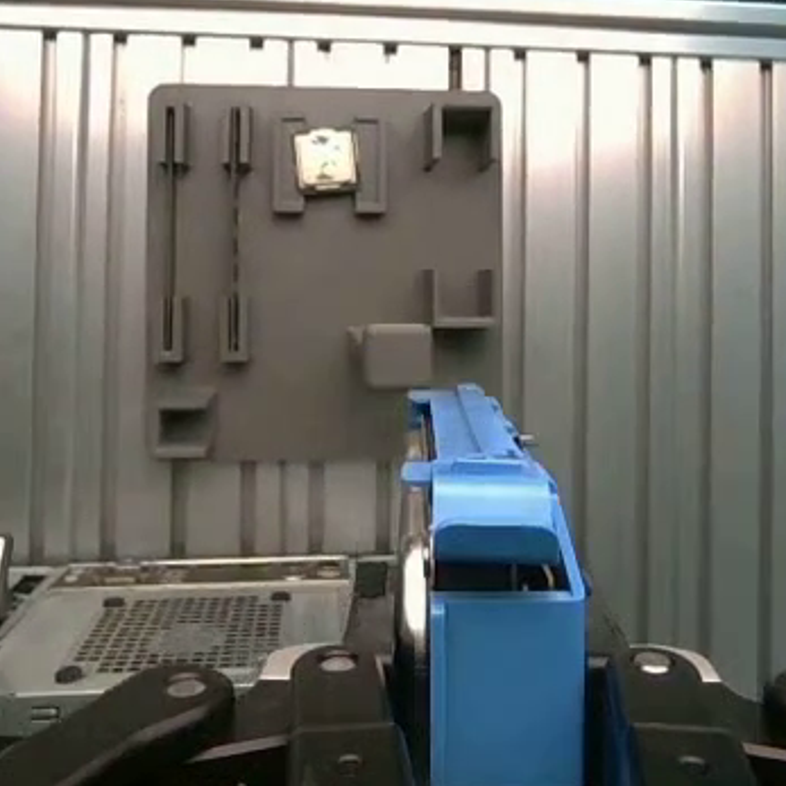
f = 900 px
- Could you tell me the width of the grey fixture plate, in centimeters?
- 20.3 centimetres.
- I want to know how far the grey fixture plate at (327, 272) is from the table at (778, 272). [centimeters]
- 28.5 centimetres.
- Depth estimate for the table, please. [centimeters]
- 56.7 centimetres.
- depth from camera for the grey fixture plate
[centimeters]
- 52.7 centimetres.
